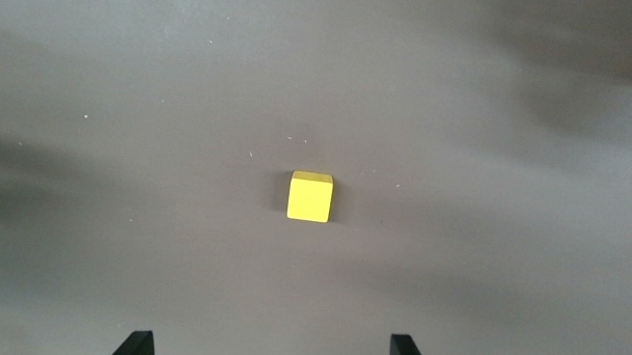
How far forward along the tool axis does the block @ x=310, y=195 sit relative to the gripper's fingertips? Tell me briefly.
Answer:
315 mm ahead.
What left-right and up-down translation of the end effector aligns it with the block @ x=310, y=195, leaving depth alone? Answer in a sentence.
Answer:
Slide 24 mm to the right and 26 mm up.
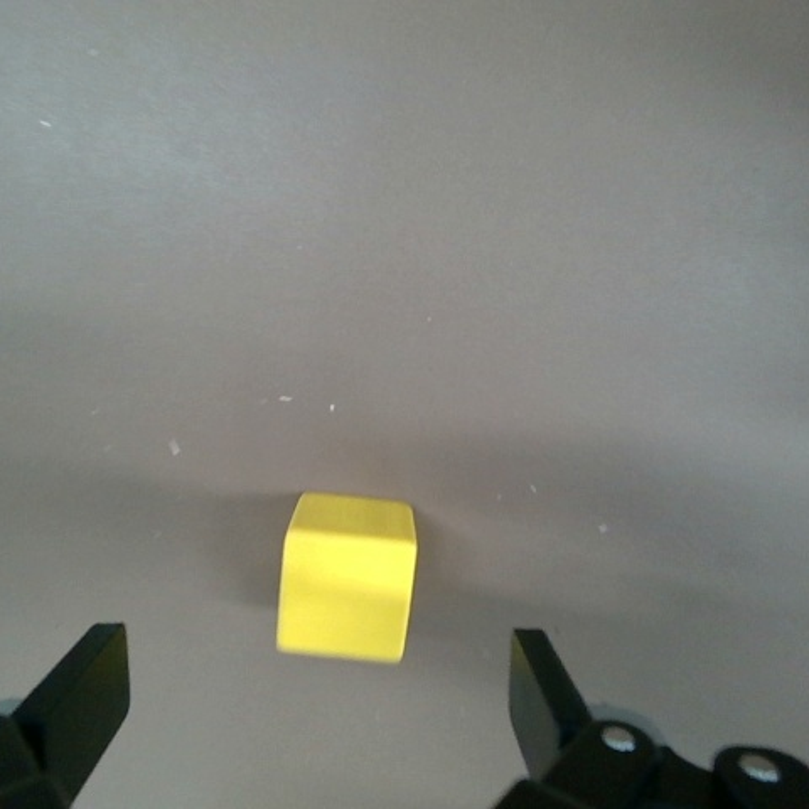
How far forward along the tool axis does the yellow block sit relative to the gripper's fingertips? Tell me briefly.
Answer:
80 mm ahead.
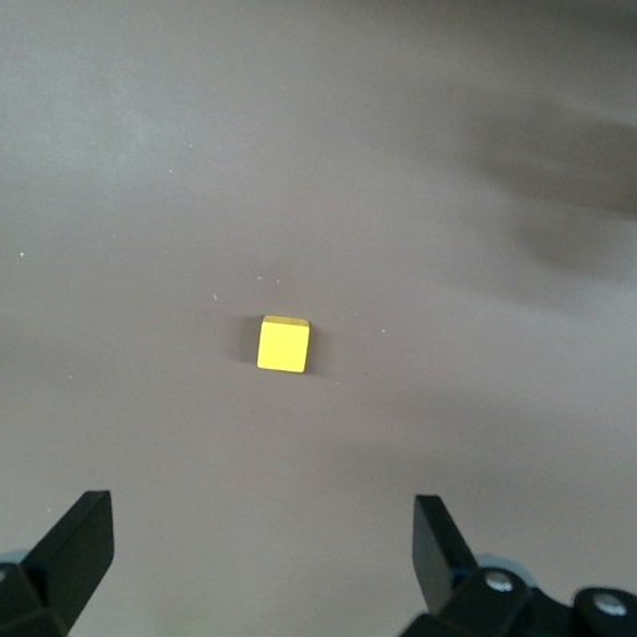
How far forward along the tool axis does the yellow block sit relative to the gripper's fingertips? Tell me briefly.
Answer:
372 mm ahead.
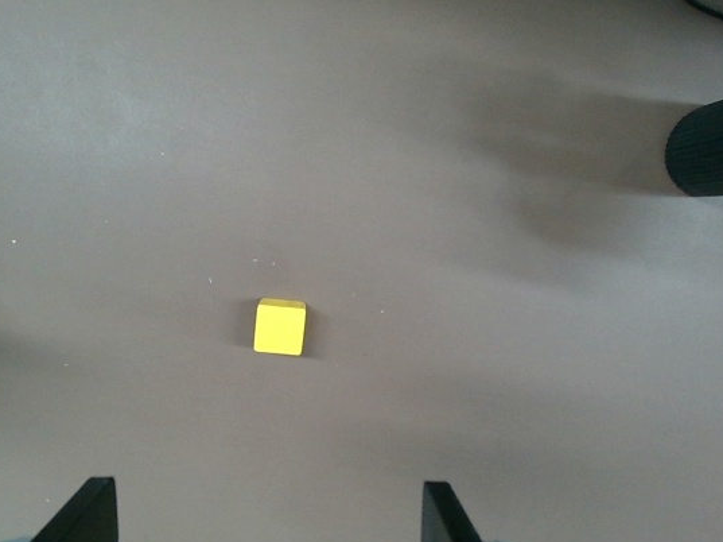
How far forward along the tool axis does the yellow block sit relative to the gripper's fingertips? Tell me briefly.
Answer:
372 mm ahead.
